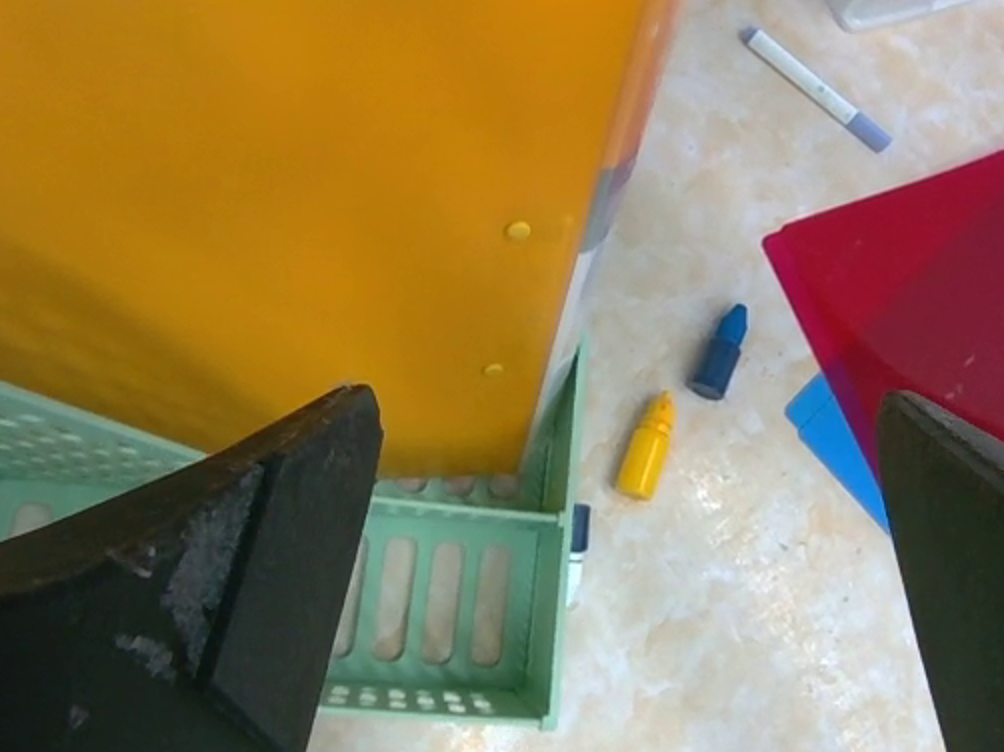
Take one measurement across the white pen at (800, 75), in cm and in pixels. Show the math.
Physical size ≈ 12.5 cm
Edge pixels: (744, 29), (887, 147)
Size in pixels = sqrt((887 - 744)^2 + (147 - 29)^2) = 185 px
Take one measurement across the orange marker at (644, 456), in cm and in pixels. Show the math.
Physical size ≈ 5.9 cm
Edge pixels: (632, 494), (666, 392)
Size in pixels = sqrt((666 - 632)^2 + (494 - 392)^2) = 108 px
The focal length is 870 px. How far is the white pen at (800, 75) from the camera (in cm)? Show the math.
Distance from the camera = focal length * physical size / size in pixels = 870 * 12.5 / 185 = 58.8 cm
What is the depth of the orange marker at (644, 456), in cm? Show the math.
Distance from the camera = focal length * physical size / size in pixels = 870 * 5.9 / 108 = 47.5 cm
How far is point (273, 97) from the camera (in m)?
0.204
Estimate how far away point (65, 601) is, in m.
0.067
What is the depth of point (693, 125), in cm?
55.6
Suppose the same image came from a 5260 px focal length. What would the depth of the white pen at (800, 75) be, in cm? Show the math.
Distance from the camera = focal length * physical size / size in pixels = 5260 * 12.5 / 185 = 355.4 cm
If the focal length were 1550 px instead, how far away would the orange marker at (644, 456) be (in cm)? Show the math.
Distance from the camera = focal length * physical size / size in pixels = 1550 * 5.9 / 108 = 84.7 cm
